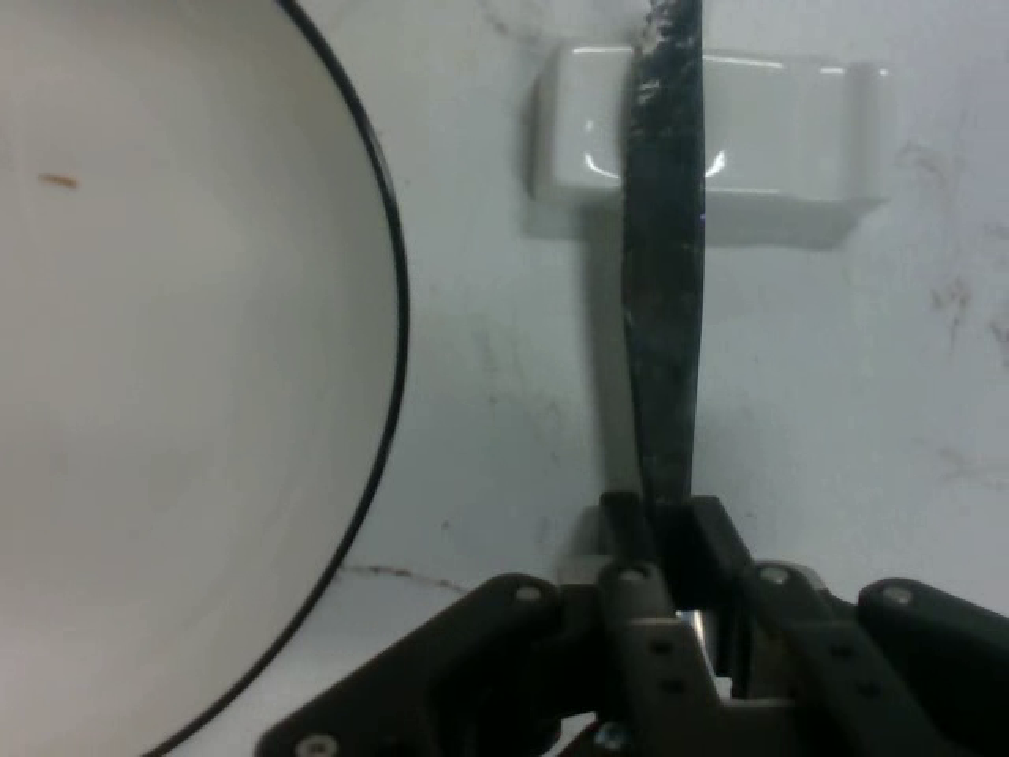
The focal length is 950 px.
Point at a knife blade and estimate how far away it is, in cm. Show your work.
Location: (661, 284)
Edges: (621, 250), (703, 250)
Size in the image = 703 − 621 = 82 px
Actual size ≈ 1.6 cm
Depth = focal length × actual size ÷ size in the image = 950 × 1.6 ÷ 82 = 18.5 cm
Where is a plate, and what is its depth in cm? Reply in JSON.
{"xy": [174, 363], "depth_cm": 19.5}
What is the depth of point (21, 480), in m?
0.191
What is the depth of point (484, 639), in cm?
12.2
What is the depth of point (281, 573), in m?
0.187
